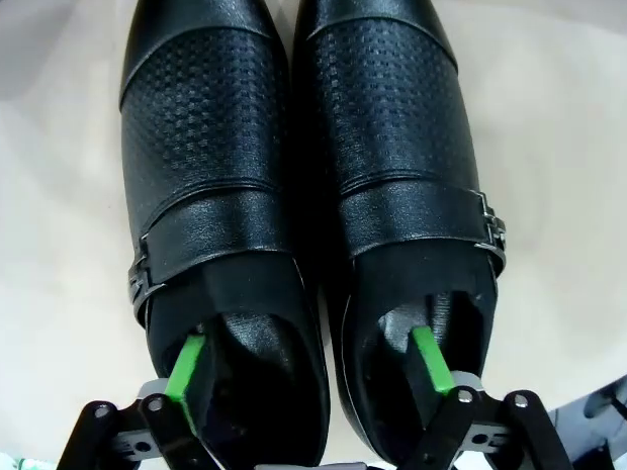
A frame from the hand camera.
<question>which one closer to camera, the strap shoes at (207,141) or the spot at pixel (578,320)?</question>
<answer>The strap shoes at (207,141) is nearer.</answer>
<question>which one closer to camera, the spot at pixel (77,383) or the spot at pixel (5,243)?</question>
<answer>The spot at pixel (5,243) is nearer.</answer>
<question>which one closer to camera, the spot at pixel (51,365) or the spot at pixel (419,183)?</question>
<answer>The spot at pixel (419,183) is nearer.</answer>
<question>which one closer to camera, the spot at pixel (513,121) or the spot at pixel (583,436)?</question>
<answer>The spot at pixel (513,121) is nearer.</answer>
